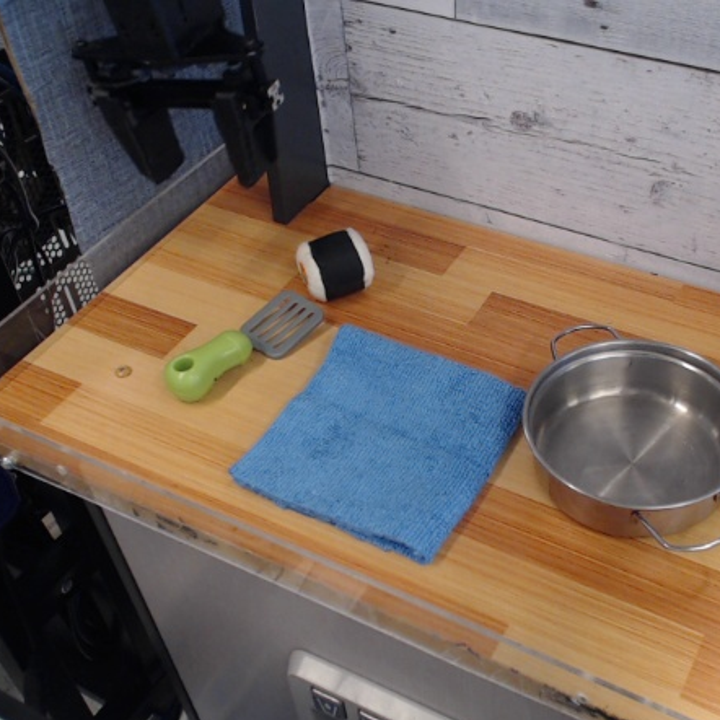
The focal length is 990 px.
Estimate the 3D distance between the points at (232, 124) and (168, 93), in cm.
3.9
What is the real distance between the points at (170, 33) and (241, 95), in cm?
3.9
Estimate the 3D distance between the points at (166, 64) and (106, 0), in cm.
3.4
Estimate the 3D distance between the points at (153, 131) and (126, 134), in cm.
1.6
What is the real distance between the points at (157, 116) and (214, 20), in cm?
5.9
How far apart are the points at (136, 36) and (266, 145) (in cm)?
7.6
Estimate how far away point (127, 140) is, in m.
0.477
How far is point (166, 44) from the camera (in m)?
0.431
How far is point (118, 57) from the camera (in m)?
0.448
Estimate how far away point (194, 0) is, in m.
0.442
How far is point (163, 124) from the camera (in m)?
0.492
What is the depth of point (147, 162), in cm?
48.5
